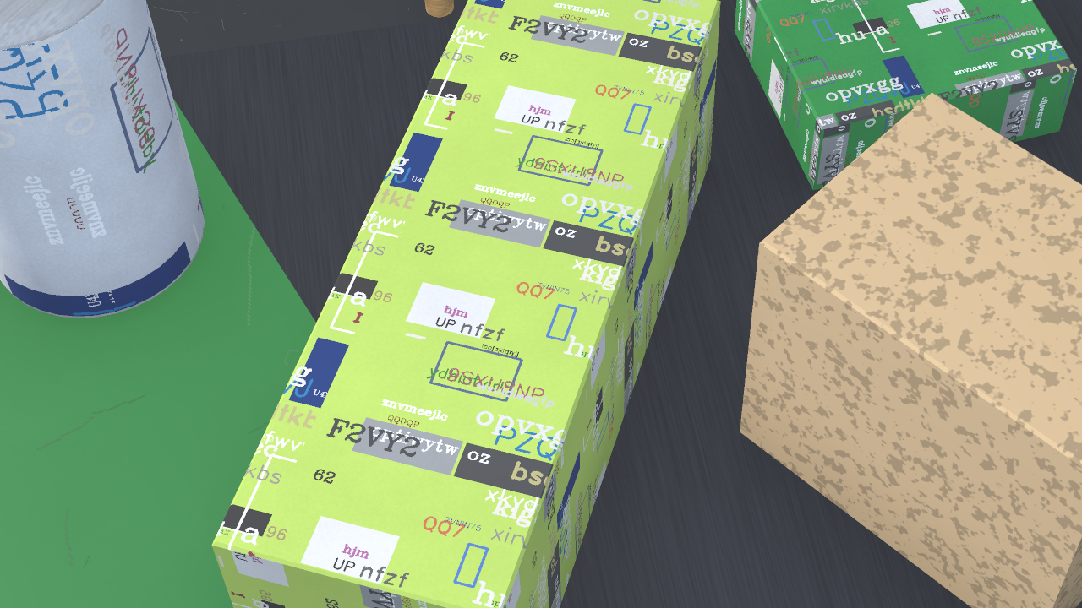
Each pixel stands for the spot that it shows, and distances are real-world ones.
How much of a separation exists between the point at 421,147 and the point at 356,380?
0.08 metres

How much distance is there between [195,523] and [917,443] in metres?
0.20

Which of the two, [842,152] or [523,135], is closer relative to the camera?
[523,135]

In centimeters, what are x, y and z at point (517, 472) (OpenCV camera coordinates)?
(-0.6, 4.0, 43.9)

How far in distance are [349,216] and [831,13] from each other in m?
0.17

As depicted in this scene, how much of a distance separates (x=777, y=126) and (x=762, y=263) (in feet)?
0.48

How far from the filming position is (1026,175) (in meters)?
0.47

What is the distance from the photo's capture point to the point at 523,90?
1.687ft

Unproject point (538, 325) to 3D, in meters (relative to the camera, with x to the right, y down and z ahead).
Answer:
(-0.001, 0.005, 0.465)

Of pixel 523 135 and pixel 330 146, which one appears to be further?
pixel 330 146

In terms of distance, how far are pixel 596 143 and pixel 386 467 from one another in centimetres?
11.5

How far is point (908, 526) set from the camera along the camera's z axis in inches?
19.30

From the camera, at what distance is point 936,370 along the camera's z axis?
43.6 cm

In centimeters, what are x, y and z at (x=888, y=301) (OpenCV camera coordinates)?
(8.4, -0.1, 44.6)

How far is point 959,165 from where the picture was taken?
1.545 feet

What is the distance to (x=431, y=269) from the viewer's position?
47.7 centimetres

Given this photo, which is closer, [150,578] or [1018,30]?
[150,578]

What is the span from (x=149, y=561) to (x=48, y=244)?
3.77 inches

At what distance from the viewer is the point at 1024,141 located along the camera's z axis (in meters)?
0.59

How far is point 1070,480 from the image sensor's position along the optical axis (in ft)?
1.39

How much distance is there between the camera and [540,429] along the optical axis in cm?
44.6
